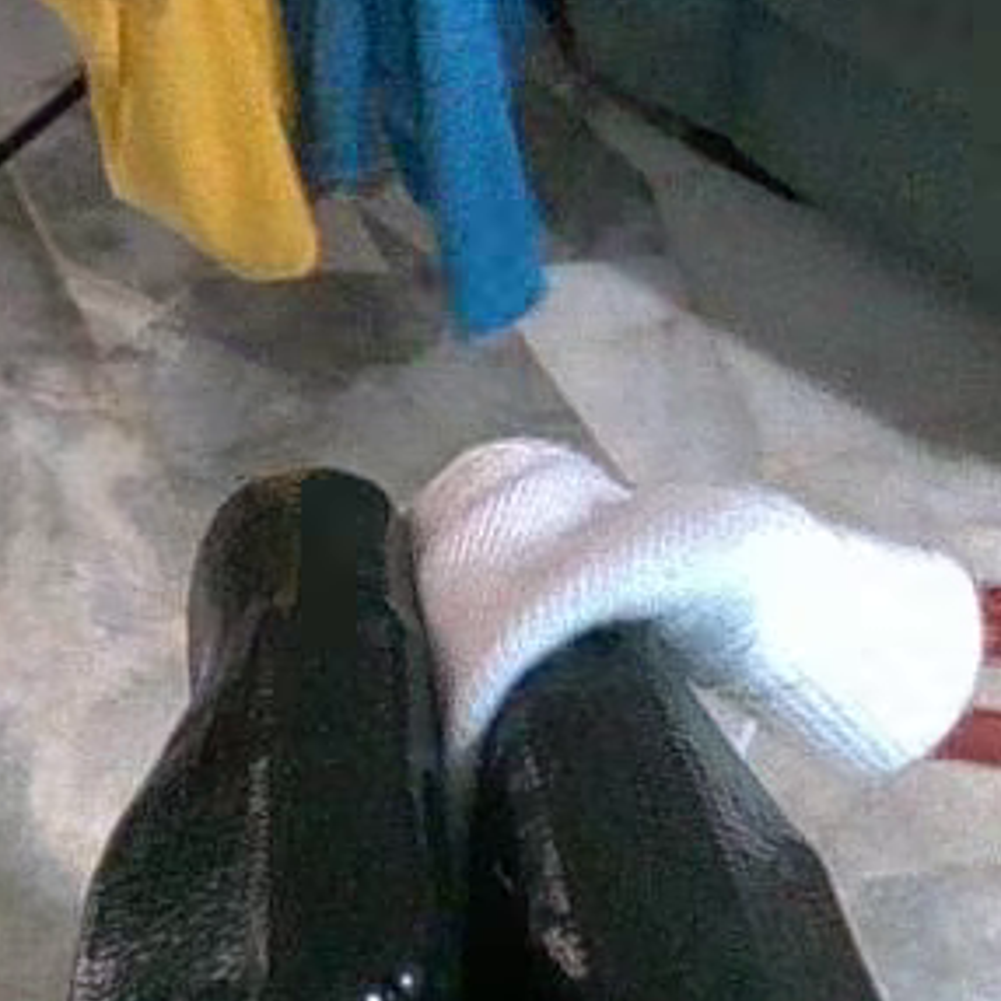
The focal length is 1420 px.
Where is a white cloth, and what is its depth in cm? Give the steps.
Pixel: (841, 635)
Opposite edges: (421, 594), (981, 619)
Apparent span = sqrt((981 - 421)^2 + (619 - 594)^2) = 561 px
Physical span ≈ 3.1 cm
Distance from the camera = focal length * physical span / apparent span = 1420 * 3.1 / 561 = 7.8 cm
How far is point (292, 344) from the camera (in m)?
1.052
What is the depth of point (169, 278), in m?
1.097
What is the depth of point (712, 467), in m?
0.962
